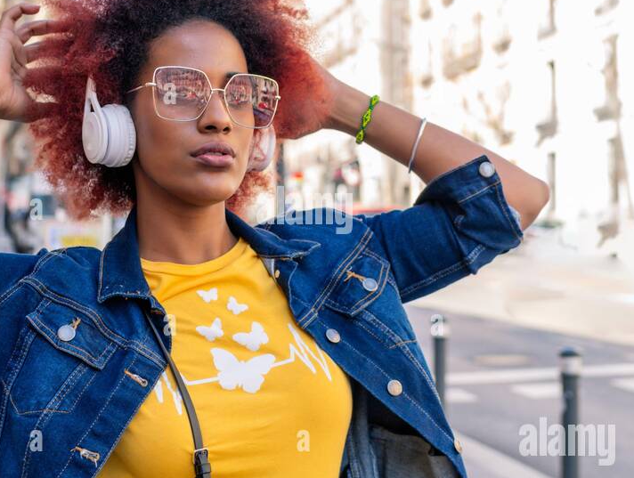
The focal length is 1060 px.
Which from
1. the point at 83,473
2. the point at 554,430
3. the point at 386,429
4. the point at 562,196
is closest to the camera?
the point at 83,473

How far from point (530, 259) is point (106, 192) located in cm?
2474

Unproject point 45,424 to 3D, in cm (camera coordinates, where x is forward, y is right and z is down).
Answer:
(154, -39, 27)

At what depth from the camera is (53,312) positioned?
5.28 ft

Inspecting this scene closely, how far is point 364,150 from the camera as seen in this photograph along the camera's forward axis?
3960 cm

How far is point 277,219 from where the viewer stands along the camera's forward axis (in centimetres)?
194

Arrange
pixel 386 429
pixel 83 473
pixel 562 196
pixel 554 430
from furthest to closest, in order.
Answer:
1. pixel 562 196
2. pixel 554 430
3. pixel 386 429
4. pixel 83 473

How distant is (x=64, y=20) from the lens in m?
1.86

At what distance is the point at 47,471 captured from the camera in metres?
1.52

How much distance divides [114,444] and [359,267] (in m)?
0.51

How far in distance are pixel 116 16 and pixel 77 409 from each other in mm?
698

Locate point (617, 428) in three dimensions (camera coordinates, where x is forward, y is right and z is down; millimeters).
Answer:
(7694, 2173, 1372)

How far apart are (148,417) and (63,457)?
0.13 metres

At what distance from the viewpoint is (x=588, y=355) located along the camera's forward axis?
1148 cm

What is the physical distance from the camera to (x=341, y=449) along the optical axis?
168cm

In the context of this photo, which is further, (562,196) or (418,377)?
(562,196)

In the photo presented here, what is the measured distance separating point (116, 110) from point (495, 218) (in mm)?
666

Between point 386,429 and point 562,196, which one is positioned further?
point 562,196

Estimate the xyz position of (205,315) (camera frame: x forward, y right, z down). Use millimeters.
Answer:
(1661, -175, 120)

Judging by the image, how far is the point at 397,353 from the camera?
5.66 ft

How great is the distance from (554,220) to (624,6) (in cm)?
660

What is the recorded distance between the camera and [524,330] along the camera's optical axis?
1395 centimetres

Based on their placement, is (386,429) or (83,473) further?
(386,429)
